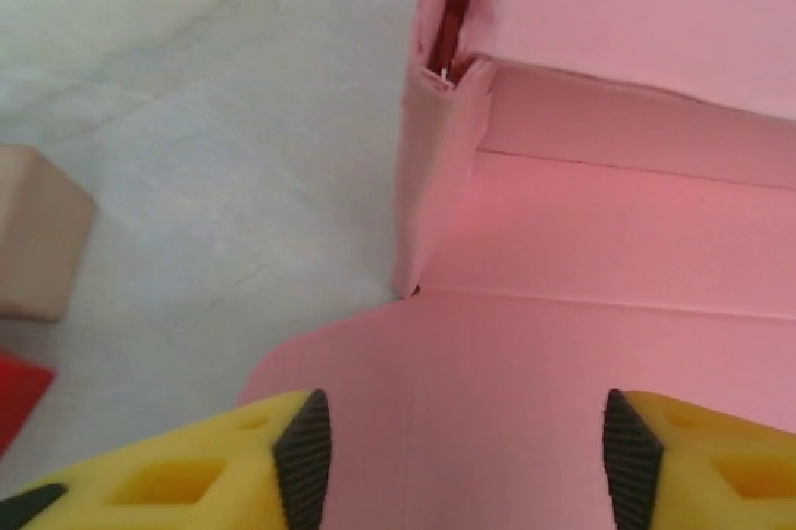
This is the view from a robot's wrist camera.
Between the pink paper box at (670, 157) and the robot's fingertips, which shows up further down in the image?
The robot's fingertips
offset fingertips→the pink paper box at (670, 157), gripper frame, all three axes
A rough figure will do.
Right 6 centimetres, then up 2 centimetres, then forward 8 centimetres
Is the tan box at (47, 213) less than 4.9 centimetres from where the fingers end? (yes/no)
No
